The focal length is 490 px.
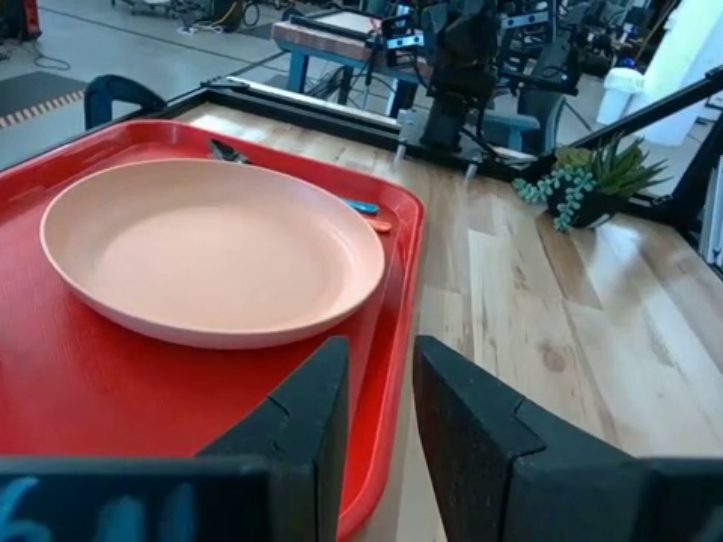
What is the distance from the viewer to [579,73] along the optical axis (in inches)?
66.84

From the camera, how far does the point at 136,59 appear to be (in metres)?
3.833

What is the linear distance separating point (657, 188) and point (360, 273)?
1.900 feet

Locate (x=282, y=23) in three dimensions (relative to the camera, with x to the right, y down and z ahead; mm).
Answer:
(-280, -873, 1707)

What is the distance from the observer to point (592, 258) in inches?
22.80

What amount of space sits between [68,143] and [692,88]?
0.759 metres

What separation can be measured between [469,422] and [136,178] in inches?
16.72

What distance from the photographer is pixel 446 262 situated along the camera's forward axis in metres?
0.493

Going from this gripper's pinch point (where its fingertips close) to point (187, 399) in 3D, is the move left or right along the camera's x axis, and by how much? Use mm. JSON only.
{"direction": "left", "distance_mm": 107}

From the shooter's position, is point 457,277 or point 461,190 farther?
point 461,190

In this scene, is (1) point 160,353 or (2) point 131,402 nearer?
(2) point 131,402

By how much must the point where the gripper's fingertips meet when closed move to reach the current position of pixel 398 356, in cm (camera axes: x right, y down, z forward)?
(1.8, 3.7, 21.6)

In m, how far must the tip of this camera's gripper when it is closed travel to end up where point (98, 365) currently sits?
0.240

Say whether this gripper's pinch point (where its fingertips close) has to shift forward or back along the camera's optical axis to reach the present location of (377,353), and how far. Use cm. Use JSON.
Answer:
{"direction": "forward", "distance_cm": 23.1}

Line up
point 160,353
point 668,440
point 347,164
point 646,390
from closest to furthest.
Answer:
point 160,353
point 668,440
point 646,390
point 347,164

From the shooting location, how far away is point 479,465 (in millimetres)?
69

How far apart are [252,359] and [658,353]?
0.357 metres

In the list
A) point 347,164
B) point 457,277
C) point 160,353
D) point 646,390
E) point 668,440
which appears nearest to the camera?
point 160,353

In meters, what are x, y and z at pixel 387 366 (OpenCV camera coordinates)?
(0.016, 0.061, 0.314)

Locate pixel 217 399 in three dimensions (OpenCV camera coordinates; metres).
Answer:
(-0.085, 0.076, 0.282)

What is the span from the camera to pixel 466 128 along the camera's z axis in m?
0.731

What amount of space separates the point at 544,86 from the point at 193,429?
1.875 meters

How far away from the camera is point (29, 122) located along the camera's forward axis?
8.666 feet

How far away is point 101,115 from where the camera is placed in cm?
61.8

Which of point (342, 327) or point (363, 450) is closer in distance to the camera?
point (363, 450)

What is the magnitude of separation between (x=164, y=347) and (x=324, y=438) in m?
0.274

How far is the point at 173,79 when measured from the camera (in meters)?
3.569
